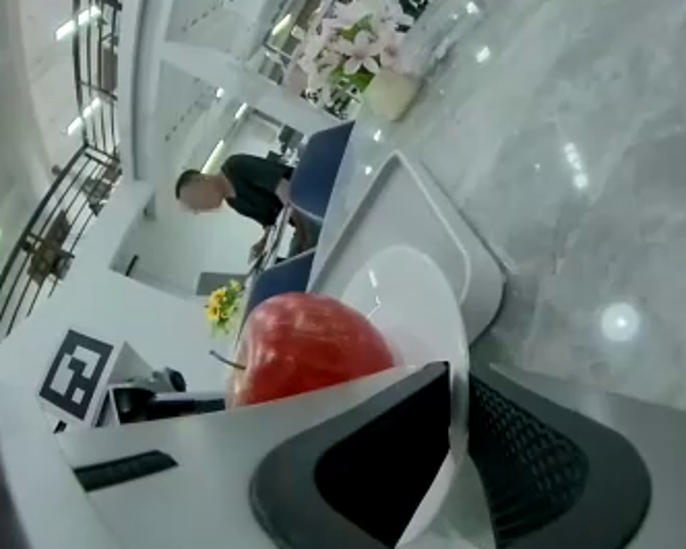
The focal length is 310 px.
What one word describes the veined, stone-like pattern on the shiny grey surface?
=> Marbled
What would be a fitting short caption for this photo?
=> Robot gripper holding a plate's rim
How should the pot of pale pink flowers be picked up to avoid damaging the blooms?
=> Hold it by the pot
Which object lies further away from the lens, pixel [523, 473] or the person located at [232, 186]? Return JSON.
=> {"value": "person located at [232, 186]"}
